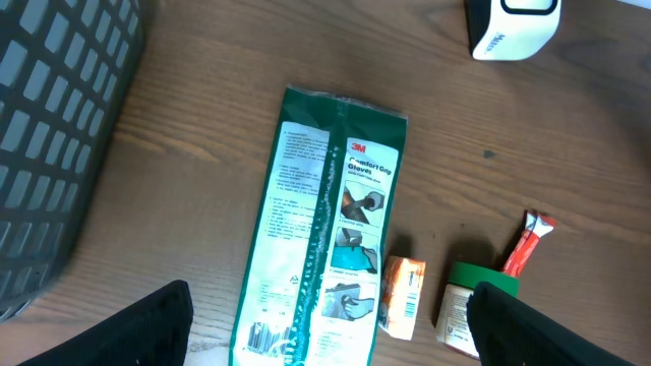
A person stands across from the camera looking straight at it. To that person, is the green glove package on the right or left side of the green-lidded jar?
right
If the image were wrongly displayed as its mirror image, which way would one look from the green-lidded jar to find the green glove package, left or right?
right
